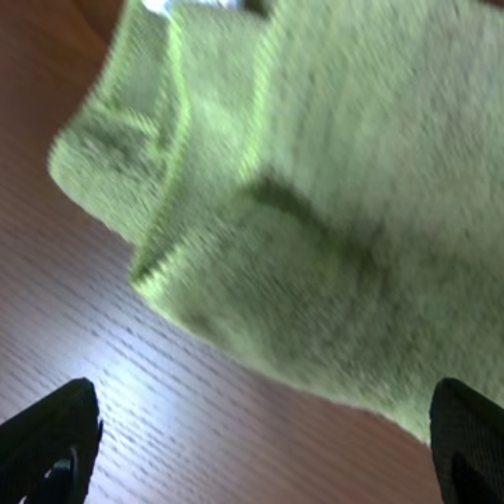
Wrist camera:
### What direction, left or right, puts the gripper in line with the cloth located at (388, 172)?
Right for the cloth located at (388, 172).

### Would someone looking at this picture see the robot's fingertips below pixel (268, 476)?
No.

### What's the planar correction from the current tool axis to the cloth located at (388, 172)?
Move 3.6 cm right and 3.8 cm up.

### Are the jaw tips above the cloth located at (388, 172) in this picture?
No.

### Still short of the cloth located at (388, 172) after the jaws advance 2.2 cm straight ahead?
Yes

